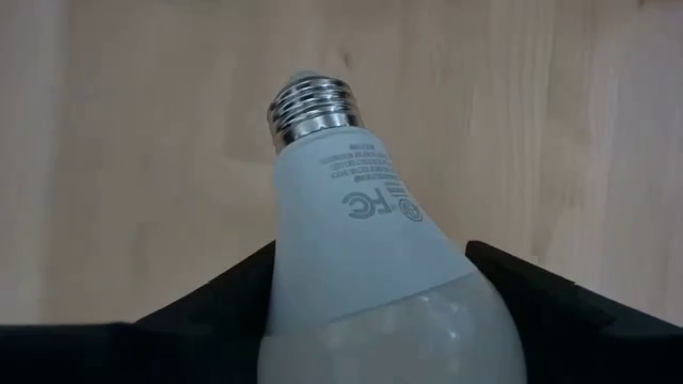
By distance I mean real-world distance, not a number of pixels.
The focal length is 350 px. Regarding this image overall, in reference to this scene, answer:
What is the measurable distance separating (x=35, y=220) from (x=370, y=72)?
0.185m

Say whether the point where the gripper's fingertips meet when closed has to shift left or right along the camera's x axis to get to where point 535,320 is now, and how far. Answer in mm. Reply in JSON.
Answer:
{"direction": "right", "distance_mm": 29}

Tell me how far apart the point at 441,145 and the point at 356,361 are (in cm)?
14.8

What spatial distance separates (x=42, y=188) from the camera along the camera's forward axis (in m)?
0.171

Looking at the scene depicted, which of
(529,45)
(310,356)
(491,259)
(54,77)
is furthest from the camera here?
(529,45)

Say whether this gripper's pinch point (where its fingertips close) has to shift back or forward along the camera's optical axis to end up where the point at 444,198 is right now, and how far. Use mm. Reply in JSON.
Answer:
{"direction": "forward", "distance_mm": 80}

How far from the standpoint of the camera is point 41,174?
171 mm

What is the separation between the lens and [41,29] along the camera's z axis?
0.556 ft

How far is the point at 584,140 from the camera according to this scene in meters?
0.196

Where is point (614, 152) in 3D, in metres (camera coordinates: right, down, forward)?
(0.155, -0.024, 0.197)

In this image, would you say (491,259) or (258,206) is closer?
(491,259)

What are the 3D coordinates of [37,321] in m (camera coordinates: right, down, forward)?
(-0.153, 0.064, 0.172)

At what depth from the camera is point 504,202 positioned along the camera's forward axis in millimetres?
192

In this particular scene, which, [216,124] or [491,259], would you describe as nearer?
[491,259]

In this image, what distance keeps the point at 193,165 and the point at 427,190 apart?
123mm

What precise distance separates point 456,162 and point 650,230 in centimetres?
12.4

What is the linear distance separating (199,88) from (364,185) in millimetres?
137

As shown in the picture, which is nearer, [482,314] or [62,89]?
[482,314]

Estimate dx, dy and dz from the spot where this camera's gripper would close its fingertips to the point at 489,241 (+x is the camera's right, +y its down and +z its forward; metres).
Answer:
(0.070, 0.008, 0.082)

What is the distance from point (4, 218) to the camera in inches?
6.67

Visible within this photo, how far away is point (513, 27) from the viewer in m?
0.191

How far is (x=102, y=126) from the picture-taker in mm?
173

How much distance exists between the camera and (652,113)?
199 millimetres

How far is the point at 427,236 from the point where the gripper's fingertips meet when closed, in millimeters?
37

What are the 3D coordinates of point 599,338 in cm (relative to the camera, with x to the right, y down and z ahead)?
(4.2, 2.4, 5.7)

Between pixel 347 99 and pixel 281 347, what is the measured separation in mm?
64

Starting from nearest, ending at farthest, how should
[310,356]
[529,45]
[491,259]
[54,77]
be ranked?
1. [310,356]
2. [491,259]
3. [54,77]
4. [529,45]
